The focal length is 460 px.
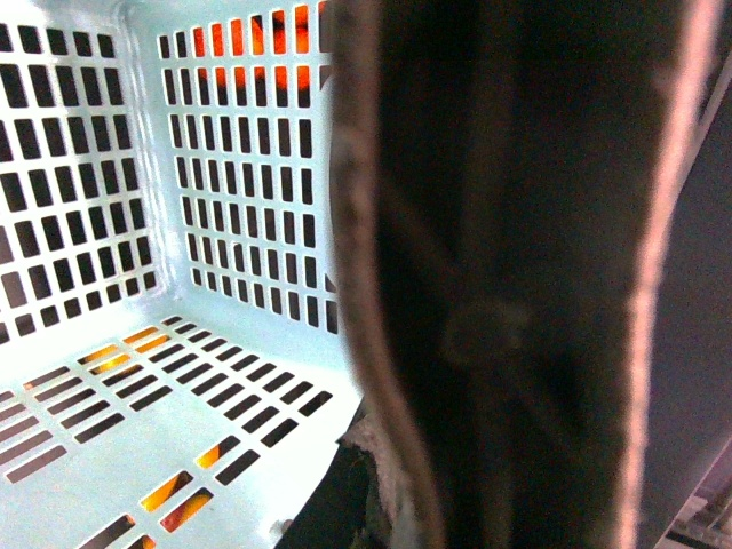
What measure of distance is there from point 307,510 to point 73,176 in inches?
10.98

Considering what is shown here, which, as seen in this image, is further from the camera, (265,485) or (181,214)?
(181,214)

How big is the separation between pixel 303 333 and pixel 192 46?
18.4cm

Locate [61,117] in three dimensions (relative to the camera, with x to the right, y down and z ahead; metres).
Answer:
(-0.174, -0.094, 0.259)

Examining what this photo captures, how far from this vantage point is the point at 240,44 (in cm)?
25.3

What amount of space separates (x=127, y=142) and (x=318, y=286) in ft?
0.515

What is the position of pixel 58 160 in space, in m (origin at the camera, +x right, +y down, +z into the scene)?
(-0.179, -0.070, 0.263)

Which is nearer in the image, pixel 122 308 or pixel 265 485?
pixel 265 485

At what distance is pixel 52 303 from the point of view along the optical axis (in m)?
0.281

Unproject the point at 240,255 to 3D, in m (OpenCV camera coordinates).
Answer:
(-0.084, -0.017, 0.306)

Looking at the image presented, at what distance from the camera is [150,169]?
1.005 feet

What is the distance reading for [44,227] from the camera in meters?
0.267

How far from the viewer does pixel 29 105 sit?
9.69 inches

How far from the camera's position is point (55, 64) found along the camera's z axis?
0.825 ft

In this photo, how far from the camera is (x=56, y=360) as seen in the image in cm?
28.7

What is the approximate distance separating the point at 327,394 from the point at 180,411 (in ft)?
0.270

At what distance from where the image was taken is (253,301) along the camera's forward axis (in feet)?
1.029

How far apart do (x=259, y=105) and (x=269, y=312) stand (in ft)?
0.430

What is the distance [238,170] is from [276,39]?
0.261 ft

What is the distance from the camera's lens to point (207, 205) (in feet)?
0.995

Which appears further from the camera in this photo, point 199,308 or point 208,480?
point 199,308
